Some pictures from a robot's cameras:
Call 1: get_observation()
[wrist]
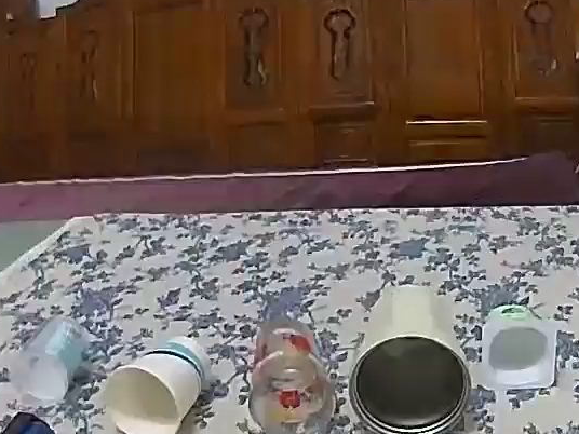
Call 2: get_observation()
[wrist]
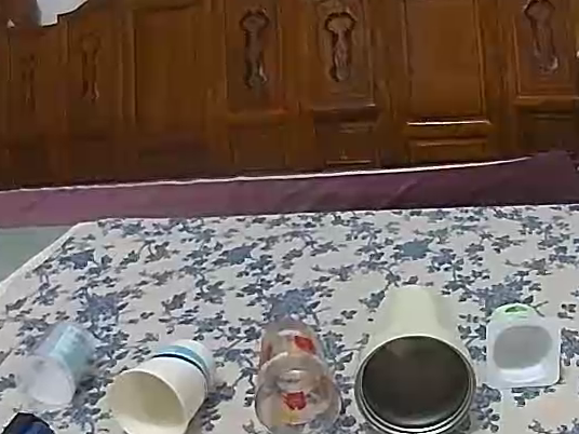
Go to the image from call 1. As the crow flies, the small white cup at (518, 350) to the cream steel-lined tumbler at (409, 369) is 9.9 cm.
